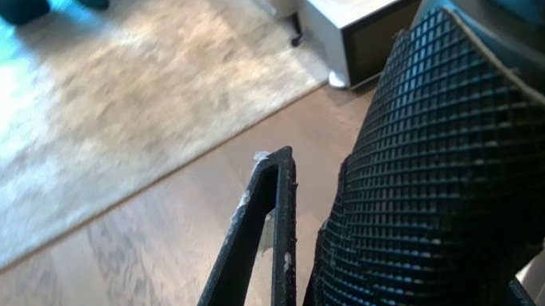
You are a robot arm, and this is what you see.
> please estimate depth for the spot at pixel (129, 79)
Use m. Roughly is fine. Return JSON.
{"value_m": 2.16}
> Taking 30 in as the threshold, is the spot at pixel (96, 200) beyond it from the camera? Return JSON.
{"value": true}
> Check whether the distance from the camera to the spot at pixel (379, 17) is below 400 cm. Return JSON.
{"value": true}
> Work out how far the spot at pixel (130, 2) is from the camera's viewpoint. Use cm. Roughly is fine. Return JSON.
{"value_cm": 256}
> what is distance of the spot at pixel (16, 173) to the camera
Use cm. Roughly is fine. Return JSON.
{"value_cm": 194}
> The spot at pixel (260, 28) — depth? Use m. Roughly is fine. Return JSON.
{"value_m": 2.20}
